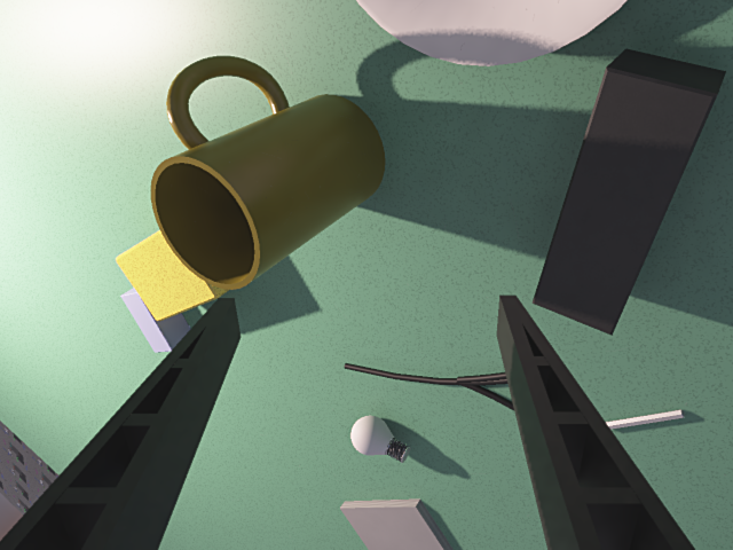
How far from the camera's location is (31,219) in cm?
60.0

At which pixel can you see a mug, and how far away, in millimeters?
(265,172), 263 millimeters

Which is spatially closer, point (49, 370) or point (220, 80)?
point (220, 80)

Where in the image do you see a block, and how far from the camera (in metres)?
(623,183), 0.230 metres

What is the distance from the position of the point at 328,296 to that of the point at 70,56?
0.861 feet

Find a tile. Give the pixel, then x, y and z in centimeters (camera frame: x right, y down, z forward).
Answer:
[395,525], at (2.5, 21.3, 49.7)

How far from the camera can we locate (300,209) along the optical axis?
277 millimetres

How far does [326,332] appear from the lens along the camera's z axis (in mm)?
436

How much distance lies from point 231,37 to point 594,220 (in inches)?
9.38

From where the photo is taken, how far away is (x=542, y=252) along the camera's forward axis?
0.308m

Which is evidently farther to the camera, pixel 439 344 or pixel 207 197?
pixel 439 344

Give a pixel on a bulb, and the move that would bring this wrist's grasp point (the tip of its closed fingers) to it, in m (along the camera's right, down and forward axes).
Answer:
[377,439], offset (0.008, 0.110, 0.271)

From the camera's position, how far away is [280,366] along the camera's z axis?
490 mm

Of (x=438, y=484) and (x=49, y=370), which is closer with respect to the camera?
(x=438, y=484)

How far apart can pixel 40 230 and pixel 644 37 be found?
0.576 meters

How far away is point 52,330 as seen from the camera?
70.8 centimetres

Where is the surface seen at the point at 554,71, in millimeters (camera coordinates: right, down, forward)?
(85, -92, 261)

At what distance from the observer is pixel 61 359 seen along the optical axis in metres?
0.737

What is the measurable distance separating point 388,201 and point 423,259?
4.1 centimetres

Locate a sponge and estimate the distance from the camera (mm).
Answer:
[164, 279], 449 mm

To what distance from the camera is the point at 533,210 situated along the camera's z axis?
0.980 feet

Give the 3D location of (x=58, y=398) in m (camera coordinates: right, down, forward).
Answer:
(-0.416, 0.167, 0.808)
